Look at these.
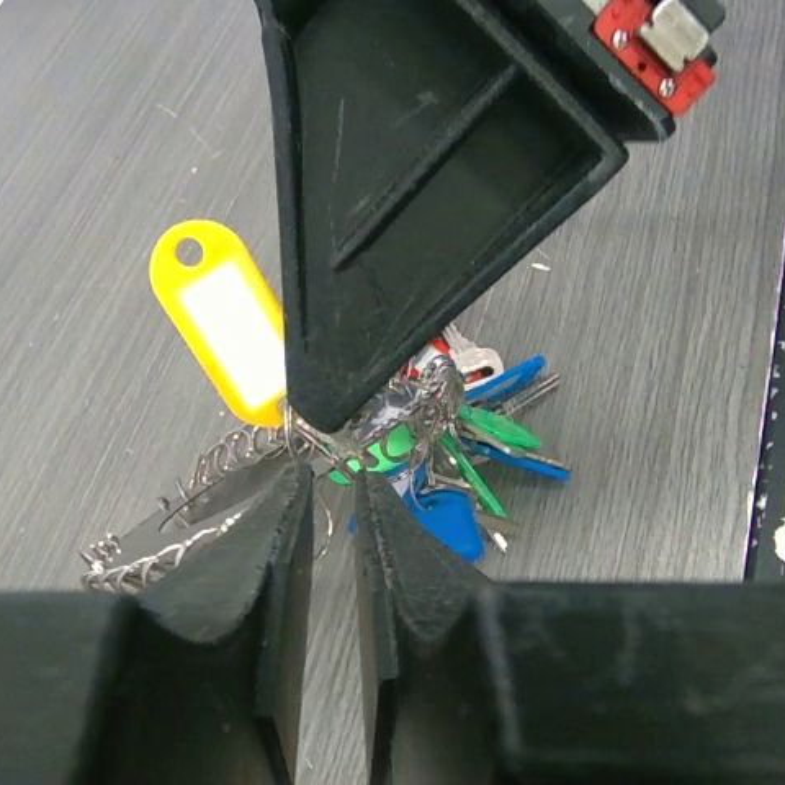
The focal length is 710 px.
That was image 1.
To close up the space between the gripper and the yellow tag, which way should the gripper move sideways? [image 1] Left.
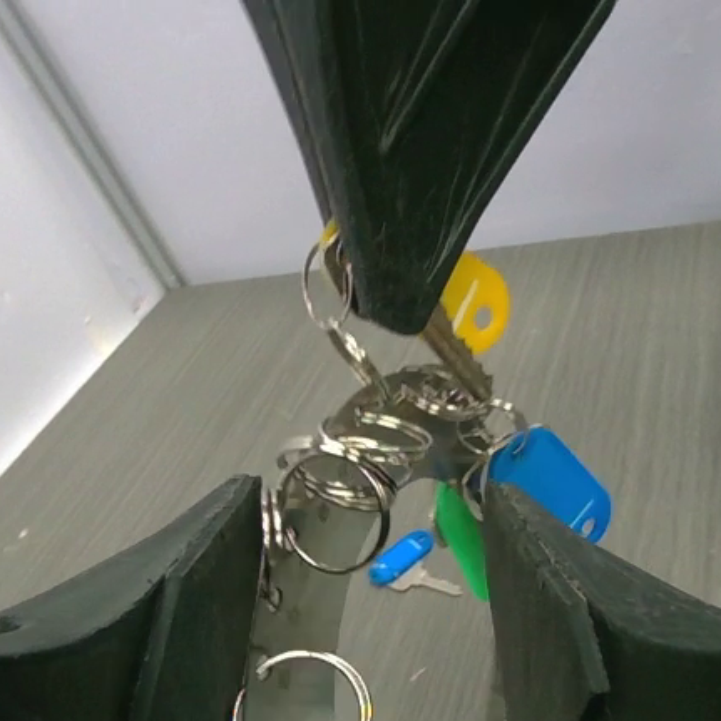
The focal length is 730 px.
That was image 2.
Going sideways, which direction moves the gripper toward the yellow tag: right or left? Right.
